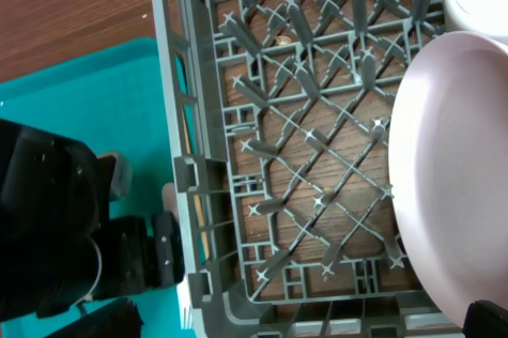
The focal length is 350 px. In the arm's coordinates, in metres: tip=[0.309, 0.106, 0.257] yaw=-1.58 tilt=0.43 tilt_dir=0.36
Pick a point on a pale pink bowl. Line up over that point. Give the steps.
Pale pink bowl: pixel (491, 183)
Where the gripper would land: (345, 219)
Error right in the picture: about 0.096 m
Error up in the picture: about 0.037 m
Picture right, in the arm's axes = (cos(yaw), sin(yaw)) = (cos(-1.58), sin(-1.58)) = (-0.009, -1.000)
Picture up, in the arm's axes = (-sin(yaw), cos(yaw)) = (1.000, -0.009)
Move = error right * picture right + error up * picture up = 0.096 * (-0.009, -1.000) + 0.037 * (1.000, -0.009) = (0.036, -0.096) m
Target = tip + move = (0.309, 0.106) + (0.036, -0.096) = (0.345, 0.010) m
Length of the move = sqrt(0.036^2 + (-0.096)^2) = 0.103 m
Lined up already (within 0.02 m)? 0.103 >= 0.02, so no
